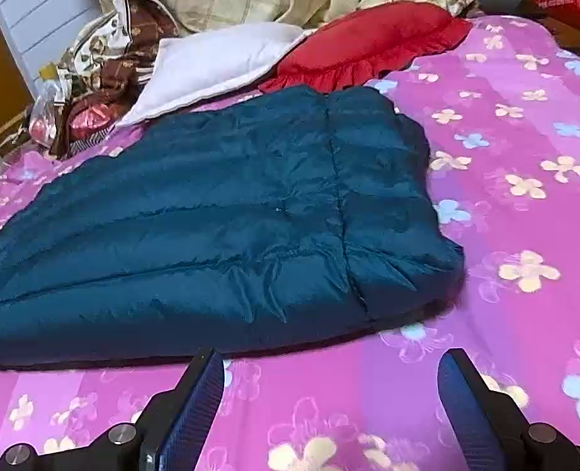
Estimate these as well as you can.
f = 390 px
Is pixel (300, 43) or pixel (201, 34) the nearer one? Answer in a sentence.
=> The nearer one is pixel (300, 43).
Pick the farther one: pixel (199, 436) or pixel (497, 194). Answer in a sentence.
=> Pixel (497, 194) is the more distant one.
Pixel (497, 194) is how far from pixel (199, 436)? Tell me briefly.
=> Straight line: 32.0 cm.
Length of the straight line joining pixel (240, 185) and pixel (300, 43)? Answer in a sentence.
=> The distance is about 49.0 cm.
